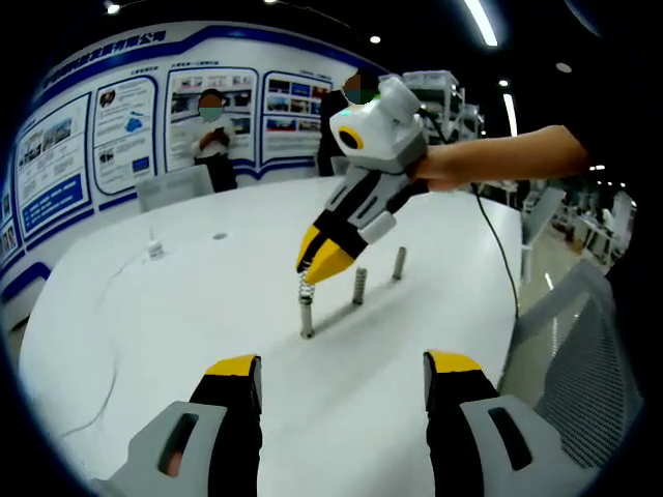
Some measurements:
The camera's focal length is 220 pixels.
1. Estimate the distance from the camera to the spot at 281,68.
(1) 322.4 centimeters
(2) 168.9 centimeters
(2)
2. Estimate the distance from the camera to the spot at 183,378.
(1) 16.7 centimeters
(2) 31.9 centimeters
(3) 8.8 centimeters
(1)
3. Estimate the distance from the camera to the spot at 431,255.
(1) 197.9 centimeters
(2) 45.8 centimeters
(3) 411.4 centimeters
(4) 95.2 centimeters
(2)
4. Estimate the distance from the camera to the spot at 487,158.
(1) 9.9 centimeters
(2) 32.3 centimeters
(3) 17.9 centimeters
(4) 5.5 centimeters
(3)
5. Estimate the distance from the camera to the spot at 242,122.
(1) 175.7 centimeters
(2) 39.0 centimeters
(3) 82.8 centimeters
(4) 18.4 centimeters
(1)
6. Estimate the distance from the camera to the spot at 184,122.
(1) 296.2 centimeters
(2) 61.6 centimeters
(3) 135.1 centimeters
(3)
7. Estimate the camera's range to the spot at 429,234.
(1) 124.1 centimeters
(2) 56.5 centimeters
(2)
